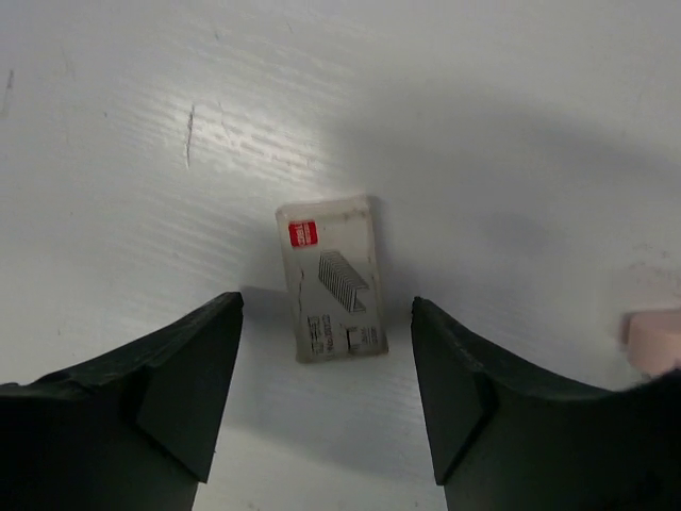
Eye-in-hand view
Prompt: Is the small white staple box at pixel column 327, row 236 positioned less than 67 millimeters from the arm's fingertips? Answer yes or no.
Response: Yes.

